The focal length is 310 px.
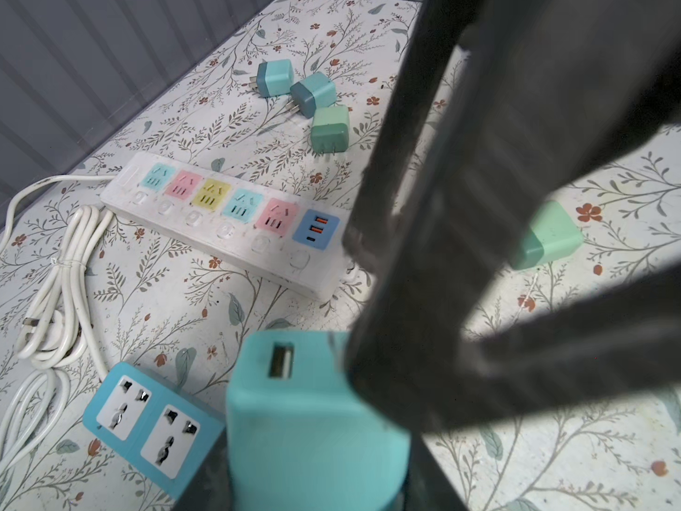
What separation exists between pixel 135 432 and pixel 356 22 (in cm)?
55.7

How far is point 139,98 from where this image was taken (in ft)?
1.622

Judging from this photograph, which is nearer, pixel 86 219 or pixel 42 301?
pixel 42 301

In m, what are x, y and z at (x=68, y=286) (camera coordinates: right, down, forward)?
(-0.275, 0.029, 0.295)

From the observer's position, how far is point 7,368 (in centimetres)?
29.2

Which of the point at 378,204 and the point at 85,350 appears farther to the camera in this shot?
the point at 85,350

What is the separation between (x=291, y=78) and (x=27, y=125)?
36.9 cm

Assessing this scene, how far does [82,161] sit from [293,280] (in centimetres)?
44.5

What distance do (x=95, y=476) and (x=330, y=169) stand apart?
1.090ft

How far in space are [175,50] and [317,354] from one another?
621 mm

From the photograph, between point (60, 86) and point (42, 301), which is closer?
point (42, 301)

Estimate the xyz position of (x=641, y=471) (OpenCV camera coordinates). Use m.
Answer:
(0.177, 0.119, 0.202)

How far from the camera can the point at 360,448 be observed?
67 mm

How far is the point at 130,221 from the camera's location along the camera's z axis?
361 millimetres

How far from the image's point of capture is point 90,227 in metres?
0.331

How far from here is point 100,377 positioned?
0.261 m

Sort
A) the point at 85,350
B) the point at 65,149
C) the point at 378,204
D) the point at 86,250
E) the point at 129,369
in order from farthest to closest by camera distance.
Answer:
the point at 65,149 > the point at 86,250 > the point at 85,350 > the point at 129,369 > the point at 378,204

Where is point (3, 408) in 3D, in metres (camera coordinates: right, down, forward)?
(-0.318, 0.135, 0.273)

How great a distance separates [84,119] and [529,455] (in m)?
0.644

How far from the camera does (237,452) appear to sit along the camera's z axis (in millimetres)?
66

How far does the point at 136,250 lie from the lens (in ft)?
1.111

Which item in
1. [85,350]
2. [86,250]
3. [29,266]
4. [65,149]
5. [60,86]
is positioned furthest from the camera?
[65,149]

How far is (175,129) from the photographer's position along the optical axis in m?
0.433
